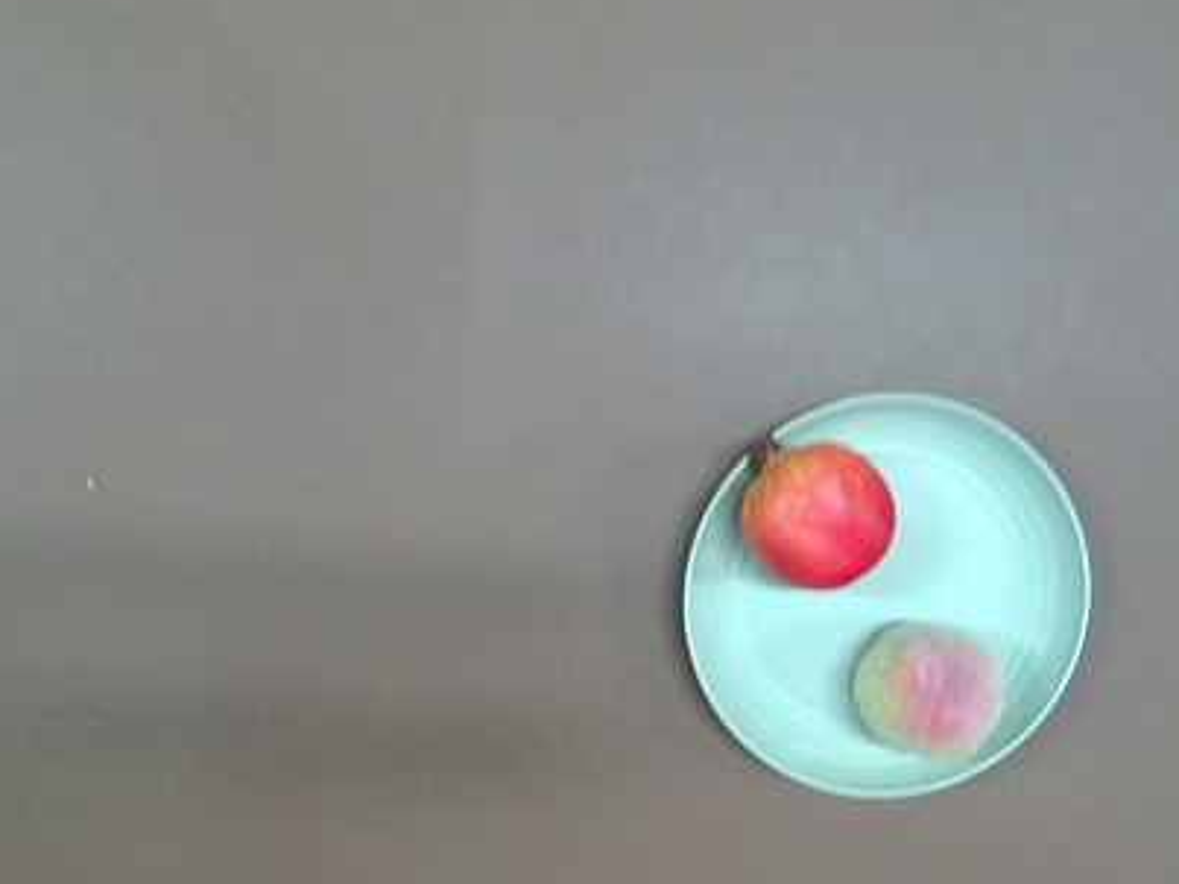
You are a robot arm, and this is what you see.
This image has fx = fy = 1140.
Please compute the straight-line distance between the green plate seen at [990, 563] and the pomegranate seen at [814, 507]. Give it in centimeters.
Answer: About 13.1 cm.
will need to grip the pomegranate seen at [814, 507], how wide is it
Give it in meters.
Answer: I'd put it at 0.077 m.
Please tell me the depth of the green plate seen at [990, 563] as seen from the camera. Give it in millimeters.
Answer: 636 mm.
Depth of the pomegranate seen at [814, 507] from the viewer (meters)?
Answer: Around 0.567 m.
